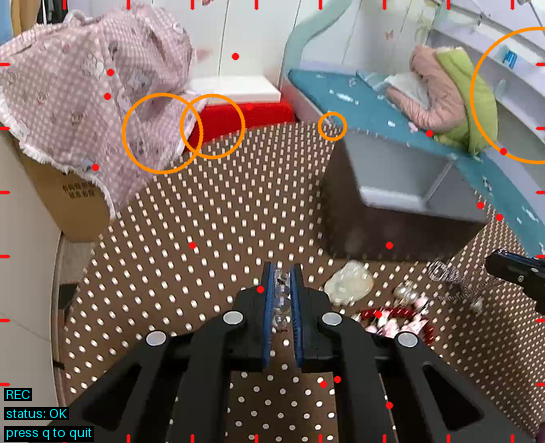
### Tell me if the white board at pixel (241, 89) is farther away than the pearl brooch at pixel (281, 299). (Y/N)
Y.

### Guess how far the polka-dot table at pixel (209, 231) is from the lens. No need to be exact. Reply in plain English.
In this image, the depth of the polka-dot table at pixel (209, 231) is roughly 8 in.

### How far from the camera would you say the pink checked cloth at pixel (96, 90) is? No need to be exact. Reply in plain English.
From the lens, the pink checked cloth at pixel (96, 90) is about 17 in away.

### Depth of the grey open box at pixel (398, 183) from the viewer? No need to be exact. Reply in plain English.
The scene depth at the grey open box at pixel (398, 183) is 10 in.

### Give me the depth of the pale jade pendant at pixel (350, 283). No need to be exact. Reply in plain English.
The distance from the camera to the pale jade pendant at pixel (350, 283) is 7 in.

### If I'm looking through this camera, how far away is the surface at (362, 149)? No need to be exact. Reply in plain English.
The distance from the camera to the surface at (362, 149) is 9 in.

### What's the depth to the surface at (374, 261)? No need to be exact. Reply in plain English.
The surface at (374, 261) appears at a camera distance of 8 in.

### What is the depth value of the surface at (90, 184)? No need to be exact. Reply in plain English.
The surface at (90, 184) sits 26 in from the camera.

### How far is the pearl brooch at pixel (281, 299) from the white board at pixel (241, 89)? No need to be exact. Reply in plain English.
The 3D distance between the pearl brooch at pixel (281, 299) and the white board at pixel (241, 89) comes to 48 in.

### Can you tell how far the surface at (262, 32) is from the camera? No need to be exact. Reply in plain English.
The surface at (262, 32) sits 42 in from the camera.

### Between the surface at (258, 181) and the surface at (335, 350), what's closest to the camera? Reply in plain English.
Comparing the surface at (258, 181) and the surface at (335, 350), the smaller distance from the camera belongs to the surface at (335, 350).

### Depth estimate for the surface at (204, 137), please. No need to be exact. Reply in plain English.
The surface at (204, 137) has a depth from the camera of 44 in.

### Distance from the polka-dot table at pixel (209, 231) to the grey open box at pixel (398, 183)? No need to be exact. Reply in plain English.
The grey open box at pixel (398, 183) and the polka-dot table at pixel (209, 231) sit about 8 in from each other.

